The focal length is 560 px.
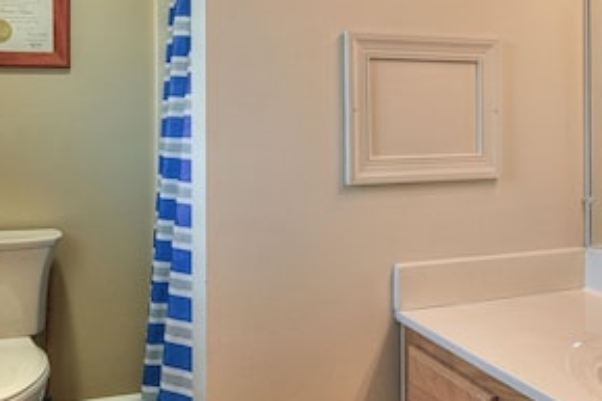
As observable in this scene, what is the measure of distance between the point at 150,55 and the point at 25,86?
535mm

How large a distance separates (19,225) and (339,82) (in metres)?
1.63

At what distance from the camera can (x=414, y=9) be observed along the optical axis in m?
1.34

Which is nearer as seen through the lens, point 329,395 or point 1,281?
point 329,395

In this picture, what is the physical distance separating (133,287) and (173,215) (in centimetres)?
70

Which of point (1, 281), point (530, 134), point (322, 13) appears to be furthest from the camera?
point (1, 281)

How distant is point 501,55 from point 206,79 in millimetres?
771

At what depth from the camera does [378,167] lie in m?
1.35

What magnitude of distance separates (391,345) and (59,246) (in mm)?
1531

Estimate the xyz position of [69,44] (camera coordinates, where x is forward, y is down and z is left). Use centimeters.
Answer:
(223, -66, 99)

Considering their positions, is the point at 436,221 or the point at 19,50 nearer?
the point at 436,221

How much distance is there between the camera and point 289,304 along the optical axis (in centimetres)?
133

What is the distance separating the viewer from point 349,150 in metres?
1.31

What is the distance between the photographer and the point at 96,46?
7.46 ft

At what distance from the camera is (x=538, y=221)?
157 cm

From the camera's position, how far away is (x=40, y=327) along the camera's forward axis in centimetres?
220

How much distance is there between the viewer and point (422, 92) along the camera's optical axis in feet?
4.51

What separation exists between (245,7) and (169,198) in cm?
92

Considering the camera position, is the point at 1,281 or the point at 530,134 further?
the point at 1,281

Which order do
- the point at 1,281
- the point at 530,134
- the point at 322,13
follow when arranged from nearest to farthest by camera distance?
the point at 322,13
the point at 530,134
the point at 1,281

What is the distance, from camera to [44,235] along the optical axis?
217 centimetres

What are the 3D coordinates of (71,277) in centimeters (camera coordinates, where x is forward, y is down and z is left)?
(236, 32, 99)

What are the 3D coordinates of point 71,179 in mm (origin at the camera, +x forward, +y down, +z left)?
(2312, -94, 987)
